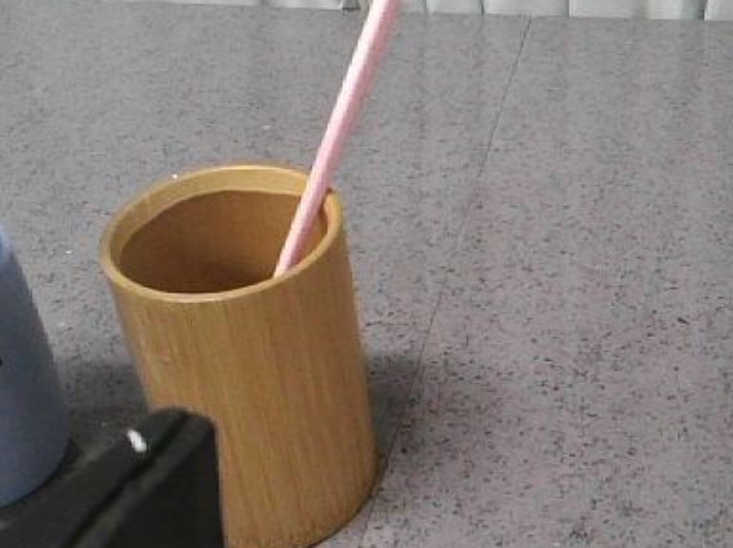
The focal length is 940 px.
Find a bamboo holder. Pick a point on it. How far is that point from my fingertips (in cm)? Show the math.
Where the fingertips would meet: at (490, 469), depth ≈ 11.7 cm
Bamboo holder: at (250, 349), depth ≈ 30.5 cm
Forward = object depth - fingertip depth = 30.5 - 11.7 = 18.8 cm
Right of the fingertips ≈ -7.3 cm
Down from the fingertips ≈ 1.3 cm
Distance = sqrt(forward^2 + right^2 + down^2) = sqrt(18.8^2 + (-7.3)^2 + 1.3^2) = 20.2 cm
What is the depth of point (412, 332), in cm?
46.6
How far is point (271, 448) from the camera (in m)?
0.332
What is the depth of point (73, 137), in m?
0.641
